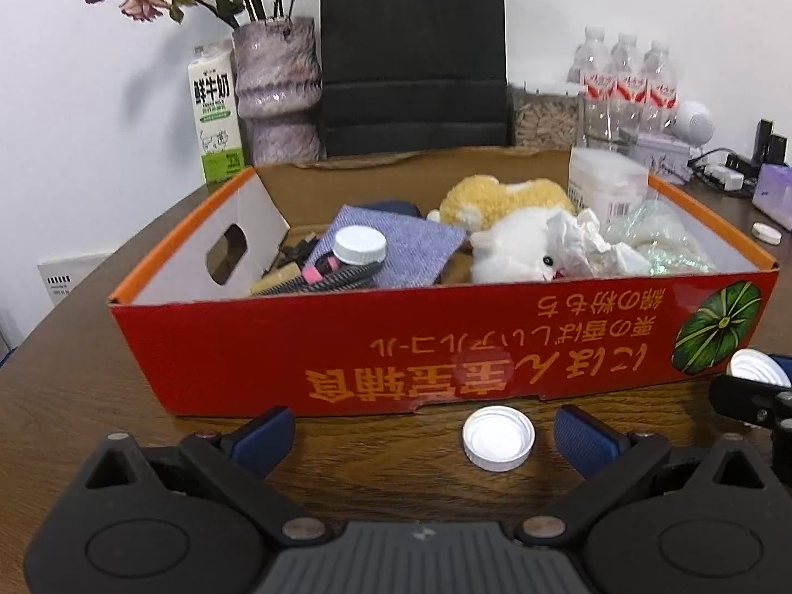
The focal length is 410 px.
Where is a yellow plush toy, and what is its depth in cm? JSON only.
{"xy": [478, 201], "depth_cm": 29.4}
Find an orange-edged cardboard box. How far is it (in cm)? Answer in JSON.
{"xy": [213, 350], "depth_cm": 15.6}
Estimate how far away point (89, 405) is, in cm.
18.9
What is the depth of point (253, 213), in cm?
30.7
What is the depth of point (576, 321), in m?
0.159
